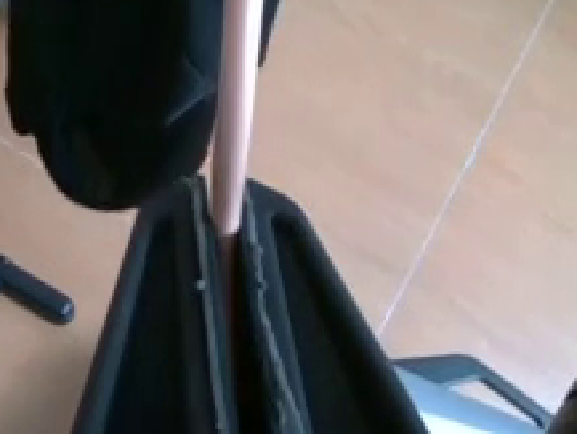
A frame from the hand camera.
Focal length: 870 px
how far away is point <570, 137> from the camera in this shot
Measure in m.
It's 1.51 m away.
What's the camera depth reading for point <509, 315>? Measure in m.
1.36 m from the camera.
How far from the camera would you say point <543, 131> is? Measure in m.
Depth: 1.51 m.
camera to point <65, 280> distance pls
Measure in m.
I'd estimate 1.24 m.
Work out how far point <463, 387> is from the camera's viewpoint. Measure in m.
Estimated at 1.08 m.
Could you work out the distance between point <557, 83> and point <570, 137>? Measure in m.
approx 0.10 m
